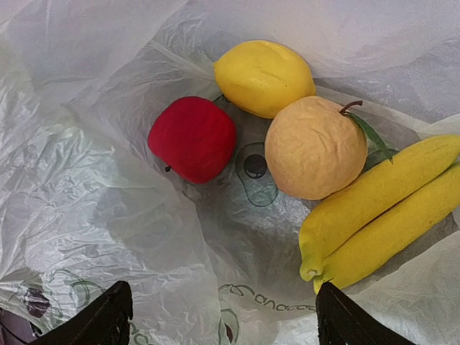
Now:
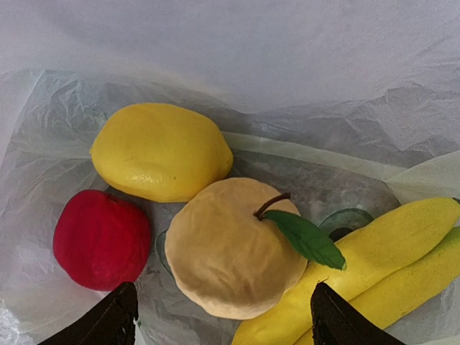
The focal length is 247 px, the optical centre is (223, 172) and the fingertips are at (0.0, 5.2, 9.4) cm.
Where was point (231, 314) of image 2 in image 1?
[314, 181]
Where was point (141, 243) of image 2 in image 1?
[231, 144]
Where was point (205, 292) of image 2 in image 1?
[305, 149]
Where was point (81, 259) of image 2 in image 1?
[183, 135]
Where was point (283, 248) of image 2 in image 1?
[357, 133]
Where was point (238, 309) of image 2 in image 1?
[325, 171]
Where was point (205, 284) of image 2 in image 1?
[308, 141]
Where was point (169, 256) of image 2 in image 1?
[272, 135]
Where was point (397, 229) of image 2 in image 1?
[424, 148]
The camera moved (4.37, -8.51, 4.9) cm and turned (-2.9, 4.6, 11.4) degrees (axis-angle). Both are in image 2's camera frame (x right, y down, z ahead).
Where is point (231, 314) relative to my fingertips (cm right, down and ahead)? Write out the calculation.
Match in image 1: (314, 181)
Lens distortion: too large to triangulate
Depth by eye ≈ 10.1 cm
Right of the camera ≈ 0.4 cm
Down from the camera ≈ 6.5 cm
From the fingertips = (right, down, depth) − fingertips = (0.4, 6.5, 10.1) − (0.0, 5.2, 9.4) = (0.4, 1.3, 0.7) cm
Would the fingertips close on that exact spot? maybe
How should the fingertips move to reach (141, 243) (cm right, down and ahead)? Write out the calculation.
Match in image 1: (231, 144)
Lens distortion: small
Corrected for the turn = (231, 144) rotated by (2.9, -4.6, -11.4) degrees = (204, 132)
Disparity in y = 132 − 243 = -111 px
Pixels from centre = 132 − 172 = -40 px
Depth = (focal length × move down − pixels from centre × move ahead) / disparity = (247 × (-8.51) − (-40) × 4.9) / (-111) = (-2101.97 − (-196)) / (-111) = -1905.97 / (-111) = 17.2 cm
Right of the camera ≈ -6.0 cm
Down from the camera ≈ 5.2 cm
From the fingertips = (right, down, depth) − fingertips = (-6.0, 5.2, 17.2) − (0.0, 5.2, 9.4) = (-6.0, 0.0, 7.8) cm
Would the fingertips close on that exact spot? no
